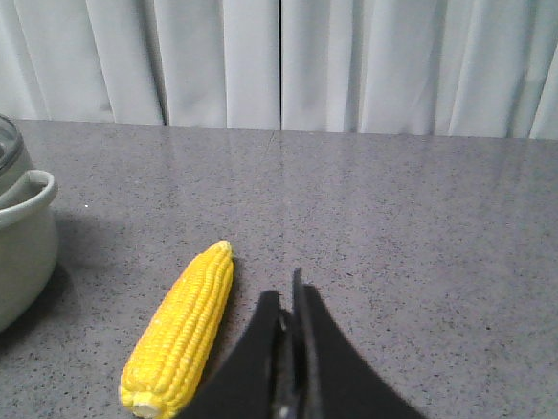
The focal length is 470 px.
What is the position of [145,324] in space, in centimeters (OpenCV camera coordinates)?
(-11.4, 9.8, 40.7)

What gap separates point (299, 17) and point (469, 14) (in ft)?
0.763

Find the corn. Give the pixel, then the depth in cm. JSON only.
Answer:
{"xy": [180, 331], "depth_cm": 33.9}

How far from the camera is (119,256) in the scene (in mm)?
489

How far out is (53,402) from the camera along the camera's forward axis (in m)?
0.344

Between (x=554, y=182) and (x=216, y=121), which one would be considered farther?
(x=216, y=121)

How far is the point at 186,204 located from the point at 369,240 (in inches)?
8.86

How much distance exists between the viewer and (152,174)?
0.642 m

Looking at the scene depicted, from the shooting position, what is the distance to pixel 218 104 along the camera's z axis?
773 mm

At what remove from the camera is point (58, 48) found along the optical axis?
74.3 centimetres

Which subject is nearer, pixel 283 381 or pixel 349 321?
pixel 283 381

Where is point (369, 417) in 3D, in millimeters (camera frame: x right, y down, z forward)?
(12, 28, 65)

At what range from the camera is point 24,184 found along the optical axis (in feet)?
1.222

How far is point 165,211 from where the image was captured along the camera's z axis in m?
0.560

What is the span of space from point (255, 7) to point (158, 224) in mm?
350

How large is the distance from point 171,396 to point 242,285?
152 mm

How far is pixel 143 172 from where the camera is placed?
648 millimetres
